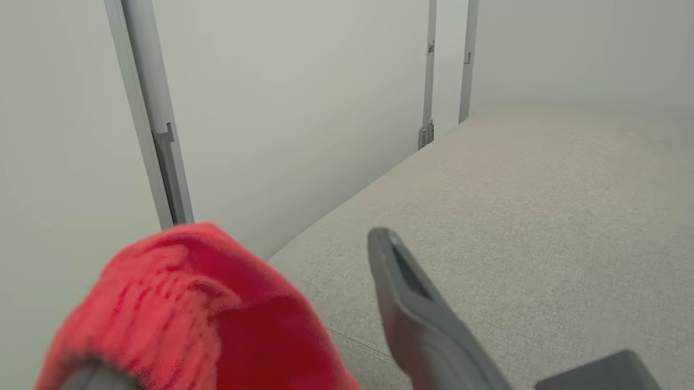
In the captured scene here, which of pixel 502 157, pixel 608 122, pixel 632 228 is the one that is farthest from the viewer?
pixel 608 122

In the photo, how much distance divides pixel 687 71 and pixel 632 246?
84.5cm

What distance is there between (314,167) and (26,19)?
71.0 centimetres

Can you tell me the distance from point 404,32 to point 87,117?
1.00 meters

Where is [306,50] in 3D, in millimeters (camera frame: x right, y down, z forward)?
(-91, -324, 980)

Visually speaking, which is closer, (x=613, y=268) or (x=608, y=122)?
(x=613, y=268)

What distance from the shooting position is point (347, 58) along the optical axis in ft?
3.69

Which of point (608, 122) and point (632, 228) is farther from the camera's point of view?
point (608, 122)

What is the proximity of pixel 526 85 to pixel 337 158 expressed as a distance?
648 mm

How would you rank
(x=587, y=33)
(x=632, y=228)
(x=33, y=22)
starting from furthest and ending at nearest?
(x=587, y=33), (x=632, y=228), (x=33, y=22)

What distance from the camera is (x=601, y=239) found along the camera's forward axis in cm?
59.5

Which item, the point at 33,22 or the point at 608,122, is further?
the point at 608,122

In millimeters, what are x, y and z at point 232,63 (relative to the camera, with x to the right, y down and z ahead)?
(-215, -247, 804)

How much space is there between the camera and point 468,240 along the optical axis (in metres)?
0.60

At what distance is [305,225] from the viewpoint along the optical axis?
1.14 metres

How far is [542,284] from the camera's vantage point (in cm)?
51.8

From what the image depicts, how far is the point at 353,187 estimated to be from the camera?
1320 millimetres

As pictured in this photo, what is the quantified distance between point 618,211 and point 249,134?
2.125 ft

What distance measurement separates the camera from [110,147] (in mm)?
637

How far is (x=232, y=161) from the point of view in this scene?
86.4 centimetres

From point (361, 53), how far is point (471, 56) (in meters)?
0.47

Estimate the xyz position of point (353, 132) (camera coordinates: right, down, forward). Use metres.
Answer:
(0.015, -0.176, 1.239)

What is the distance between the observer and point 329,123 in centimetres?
112.6
